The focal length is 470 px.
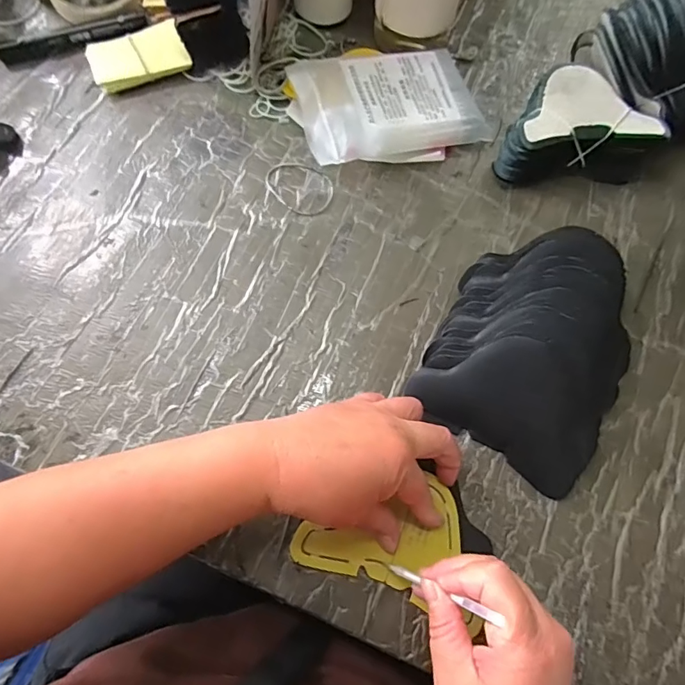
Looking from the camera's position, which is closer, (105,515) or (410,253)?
(105,515)

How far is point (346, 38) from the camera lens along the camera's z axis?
500mm

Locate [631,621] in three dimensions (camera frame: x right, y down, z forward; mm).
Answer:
(201, 194, 326)

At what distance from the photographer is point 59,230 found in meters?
0.408

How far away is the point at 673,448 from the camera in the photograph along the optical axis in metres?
0.371

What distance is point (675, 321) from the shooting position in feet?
1.338

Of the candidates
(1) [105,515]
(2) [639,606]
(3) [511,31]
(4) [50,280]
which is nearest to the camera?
(1) [105,515]

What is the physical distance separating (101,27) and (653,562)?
2.217ft

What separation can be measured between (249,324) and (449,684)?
0.275 m

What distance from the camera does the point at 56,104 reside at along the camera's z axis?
449 millimetres

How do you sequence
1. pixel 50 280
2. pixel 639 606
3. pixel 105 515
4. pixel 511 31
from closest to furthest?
1. pixel 105 515
2. pixel 639 606
3. pixel 50 280
4. pixel 511 31

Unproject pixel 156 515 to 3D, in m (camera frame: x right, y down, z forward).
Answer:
(-0.099, 0.092, 0.251)

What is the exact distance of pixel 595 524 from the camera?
0.349 meters

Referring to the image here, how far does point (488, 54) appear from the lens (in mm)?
500

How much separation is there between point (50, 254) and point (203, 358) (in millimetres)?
165

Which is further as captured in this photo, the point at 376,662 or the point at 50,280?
the point at 50,280

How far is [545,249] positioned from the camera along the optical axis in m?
0.374

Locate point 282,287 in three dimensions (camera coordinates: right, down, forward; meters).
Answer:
(-0.052, -0.047, 0.401)

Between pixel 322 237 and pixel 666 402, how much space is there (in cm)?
31.9

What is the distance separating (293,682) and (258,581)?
0.063 meters

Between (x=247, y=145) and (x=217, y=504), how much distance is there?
1.100 feet

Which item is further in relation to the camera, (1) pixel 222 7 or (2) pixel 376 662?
(1) pixel 222 7

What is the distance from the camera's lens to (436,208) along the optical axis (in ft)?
1.428
